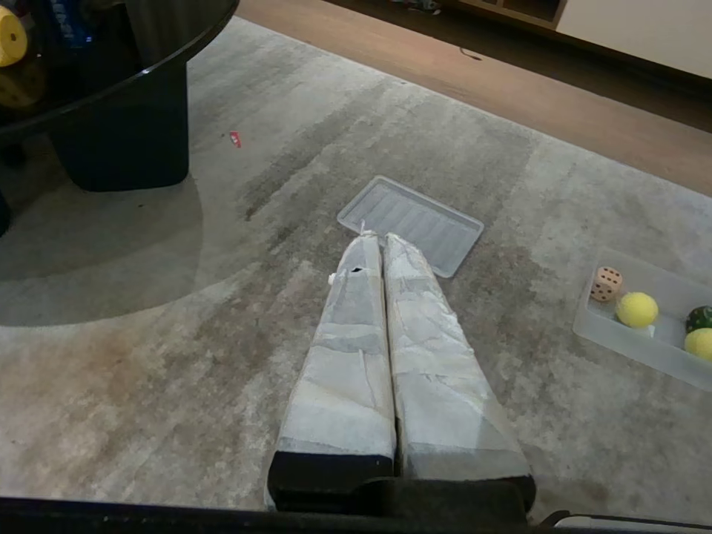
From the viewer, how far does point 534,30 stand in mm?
1648

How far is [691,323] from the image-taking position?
35.60 inches

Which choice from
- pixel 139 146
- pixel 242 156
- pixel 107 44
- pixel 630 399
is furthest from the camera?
pixel 242 156

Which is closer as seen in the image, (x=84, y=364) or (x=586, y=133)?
(x=84, y=364)

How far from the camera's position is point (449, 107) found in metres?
1.347

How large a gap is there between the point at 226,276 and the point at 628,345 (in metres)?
0.743

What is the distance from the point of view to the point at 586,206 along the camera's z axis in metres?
1.126

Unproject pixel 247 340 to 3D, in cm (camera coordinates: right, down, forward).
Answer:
(-18.9, 12.6, 82.1)

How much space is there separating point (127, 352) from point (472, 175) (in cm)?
84.4

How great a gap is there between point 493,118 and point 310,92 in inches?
19.96

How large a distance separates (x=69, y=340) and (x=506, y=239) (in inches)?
33.77

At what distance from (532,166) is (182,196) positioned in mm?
834

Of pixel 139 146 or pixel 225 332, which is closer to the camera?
pixel 225 332

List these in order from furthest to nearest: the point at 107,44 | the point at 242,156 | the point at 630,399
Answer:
the point at 242,156, the point at 630,399, the point at 107,44

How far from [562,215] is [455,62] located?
694 millimetres

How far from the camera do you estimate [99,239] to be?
3.049ft

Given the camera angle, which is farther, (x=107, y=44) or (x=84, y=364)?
(x=84, y=364)

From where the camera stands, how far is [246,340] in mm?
821

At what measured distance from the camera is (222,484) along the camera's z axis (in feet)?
2.198

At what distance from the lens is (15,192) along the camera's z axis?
98.6cm

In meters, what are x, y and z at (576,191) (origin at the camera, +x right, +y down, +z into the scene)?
(0.518, -0.177, 1.160)

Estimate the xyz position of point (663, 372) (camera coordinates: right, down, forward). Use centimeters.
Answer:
(53.9, 18.6, 86.4)

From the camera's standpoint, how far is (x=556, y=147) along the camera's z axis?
1271 mm
